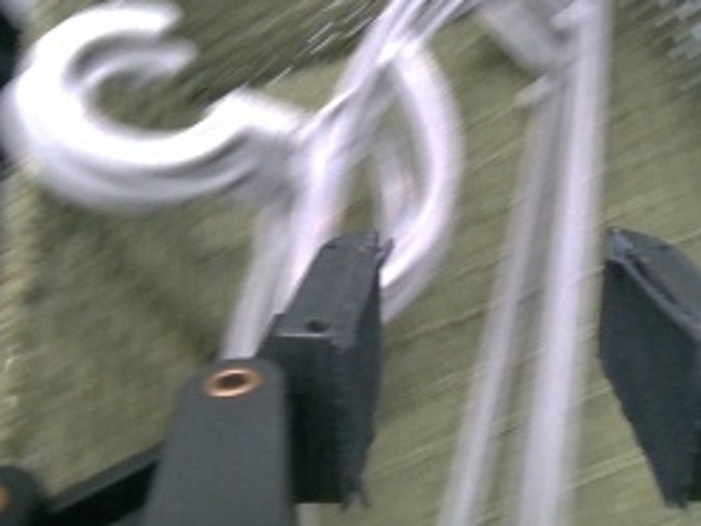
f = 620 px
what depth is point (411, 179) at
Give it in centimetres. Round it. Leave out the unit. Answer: 28
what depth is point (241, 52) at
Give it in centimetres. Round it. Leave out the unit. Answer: 34
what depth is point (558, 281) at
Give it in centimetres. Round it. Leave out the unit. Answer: 25
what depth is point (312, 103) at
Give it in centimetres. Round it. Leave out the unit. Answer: 34
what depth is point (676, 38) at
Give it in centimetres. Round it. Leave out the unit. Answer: 26
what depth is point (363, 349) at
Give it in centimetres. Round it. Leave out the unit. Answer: 8
